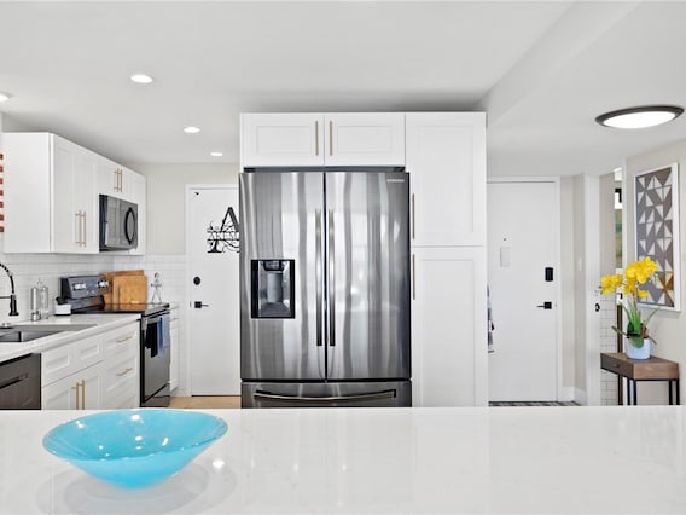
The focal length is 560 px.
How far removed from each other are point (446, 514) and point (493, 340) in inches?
180

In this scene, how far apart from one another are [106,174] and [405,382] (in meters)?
3.04

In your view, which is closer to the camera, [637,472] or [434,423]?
[637,472]

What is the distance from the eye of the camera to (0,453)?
118cm

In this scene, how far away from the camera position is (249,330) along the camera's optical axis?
3243mm

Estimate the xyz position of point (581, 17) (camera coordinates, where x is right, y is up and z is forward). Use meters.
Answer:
(0.92, 0.93, 2.16)

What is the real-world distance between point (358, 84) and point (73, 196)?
2245 mm

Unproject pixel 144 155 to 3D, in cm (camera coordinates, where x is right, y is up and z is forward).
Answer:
(-186, 96, 522)

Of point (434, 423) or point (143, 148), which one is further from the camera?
point (143, 148)

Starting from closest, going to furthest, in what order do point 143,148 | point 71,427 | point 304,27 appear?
point 71,427 → point 304,27 → point 143,148

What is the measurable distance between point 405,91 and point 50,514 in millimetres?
2949

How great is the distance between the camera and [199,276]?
18.4ft

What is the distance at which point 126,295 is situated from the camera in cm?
521

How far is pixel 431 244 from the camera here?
134 inches

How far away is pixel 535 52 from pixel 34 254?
360 cm

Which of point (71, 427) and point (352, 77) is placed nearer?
point (71, 427)

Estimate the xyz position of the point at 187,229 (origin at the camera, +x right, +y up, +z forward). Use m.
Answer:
(-1.56, 0.29, 5.61)

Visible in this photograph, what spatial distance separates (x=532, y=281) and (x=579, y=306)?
0.48 meters

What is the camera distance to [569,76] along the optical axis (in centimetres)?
249

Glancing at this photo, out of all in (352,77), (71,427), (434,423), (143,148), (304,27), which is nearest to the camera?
(71,427)

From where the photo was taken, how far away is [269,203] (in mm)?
3246

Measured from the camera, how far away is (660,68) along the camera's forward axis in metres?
2.36

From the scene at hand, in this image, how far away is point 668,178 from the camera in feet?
12.3
